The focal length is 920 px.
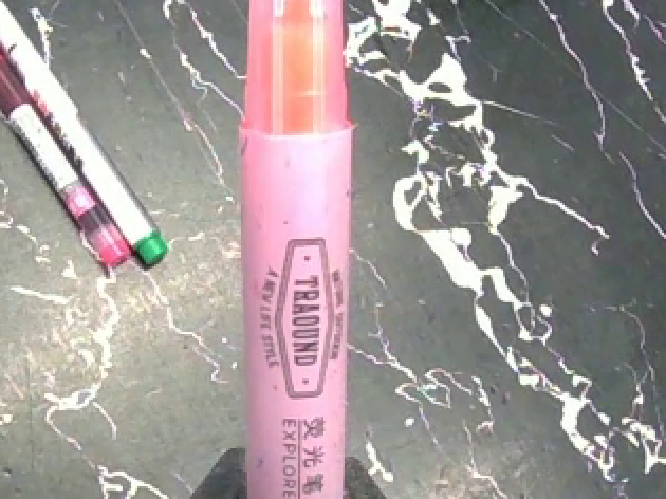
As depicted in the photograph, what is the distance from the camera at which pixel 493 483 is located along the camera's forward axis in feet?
1.066

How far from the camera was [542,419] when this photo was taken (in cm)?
33.8

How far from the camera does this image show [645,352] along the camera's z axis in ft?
1.182

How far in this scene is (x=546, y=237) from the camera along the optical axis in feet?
1.179

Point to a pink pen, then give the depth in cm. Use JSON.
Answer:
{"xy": [299, 330], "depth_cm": 9.5}

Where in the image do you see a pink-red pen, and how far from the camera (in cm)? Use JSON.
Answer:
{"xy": [20, 115], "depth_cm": 30.3}

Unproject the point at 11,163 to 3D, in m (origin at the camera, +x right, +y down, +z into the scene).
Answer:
(-0.106, -0.028, 0.303)

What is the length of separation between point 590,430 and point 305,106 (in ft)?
0.936

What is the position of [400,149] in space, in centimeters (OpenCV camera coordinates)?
(2.5, -3.7, 35.0)

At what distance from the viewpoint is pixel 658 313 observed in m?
0.367

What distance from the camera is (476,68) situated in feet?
1.216

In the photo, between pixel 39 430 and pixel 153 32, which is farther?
pixel 153 32

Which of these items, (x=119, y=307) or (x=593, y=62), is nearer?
(x=119, y=307)

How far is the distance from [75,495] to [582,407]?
0.188 metres

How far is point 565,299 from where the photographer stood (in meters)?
0.355

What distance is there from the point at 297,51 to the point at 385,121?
0.266 m

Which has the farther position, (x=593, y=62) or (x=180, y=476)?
(x=593, y=62)

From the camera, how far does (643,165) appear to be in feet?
1.258
